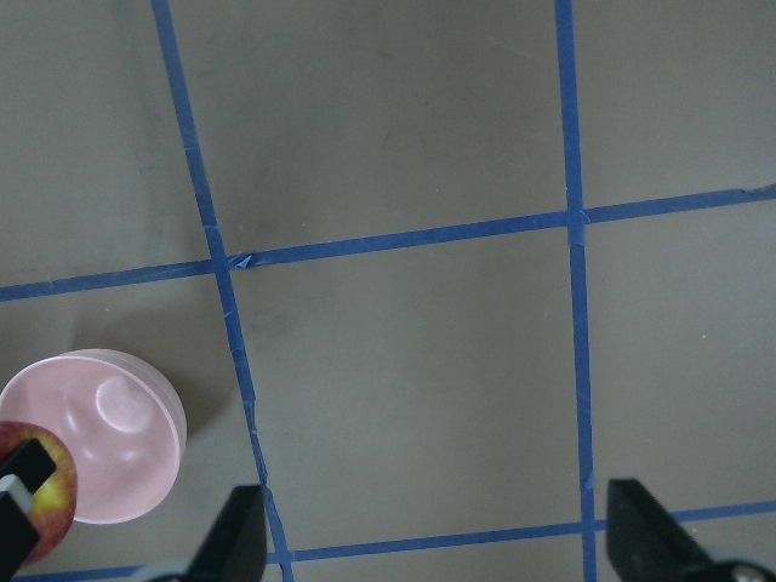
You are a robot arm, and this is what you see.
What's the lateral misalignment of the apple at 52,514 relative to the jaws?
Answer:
19.3 cm left
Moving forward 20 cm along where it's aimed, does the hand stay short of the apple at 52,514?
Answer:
no
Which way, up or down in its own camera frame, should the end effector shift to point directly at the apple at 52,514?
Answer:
down
